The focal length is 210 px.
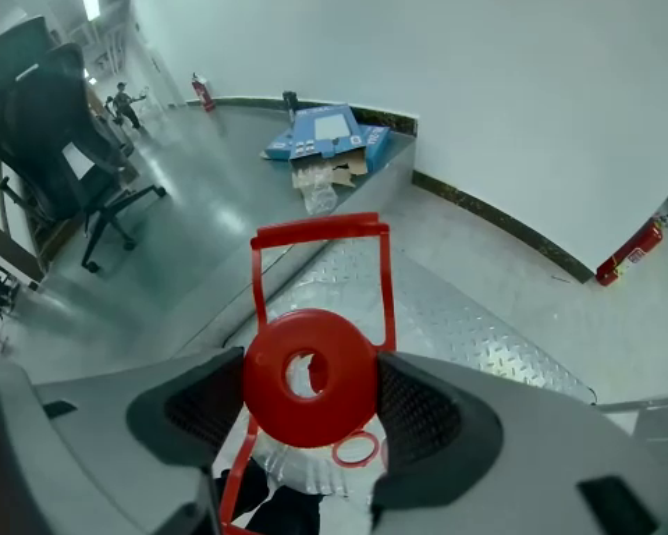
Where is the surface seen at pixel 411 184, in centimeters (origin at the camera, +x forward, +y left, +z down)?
(109.3, -43.7, -45.3)

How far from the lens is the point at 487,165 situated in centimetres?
73.2

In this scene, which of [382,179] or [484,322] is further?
[382,179]

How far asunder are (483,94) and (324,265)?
2.793 ft

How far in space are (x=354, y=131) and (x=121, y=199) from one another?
1312 millimetres

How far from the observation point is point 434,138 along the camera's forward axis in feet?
2.661

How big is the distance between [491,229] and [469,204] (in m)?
0.163

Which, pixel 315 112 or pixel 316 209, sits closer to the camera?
pixel 316 209

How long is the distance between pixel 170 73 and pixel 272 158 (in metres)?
3.363

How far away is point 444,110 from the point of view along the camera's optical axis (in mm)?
679

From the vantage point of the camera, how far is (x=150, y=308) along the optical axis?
0.607 metres

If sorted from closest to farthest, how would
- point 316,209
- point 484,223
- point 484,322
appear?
1. point 484,322
2. point 316,209
3. point 484,223

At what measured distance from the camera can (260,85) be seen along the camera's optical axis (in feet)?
3.952

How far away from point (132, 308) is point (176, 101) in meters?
4.263

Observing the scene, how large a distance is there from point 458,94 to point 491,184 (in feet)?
1.341

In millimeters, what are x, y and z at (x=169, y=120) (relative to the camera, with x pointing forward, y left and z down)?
(2171, 2457, -2180)

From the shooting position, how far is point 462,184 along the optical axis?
2.902 ft

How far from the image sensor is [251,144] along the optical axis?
3.545 ft

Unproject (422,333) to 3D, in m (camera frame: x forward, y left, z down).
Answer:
(0.561, -0.245, 0.185)

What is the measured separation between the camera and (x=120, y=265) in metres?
0.751

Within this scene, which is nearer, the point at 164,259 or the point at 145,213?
the point at 164,259

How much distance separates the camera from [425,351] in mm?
535

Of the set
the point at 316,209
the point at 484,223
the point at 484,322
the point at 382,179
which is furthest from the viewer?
the point at 484,223
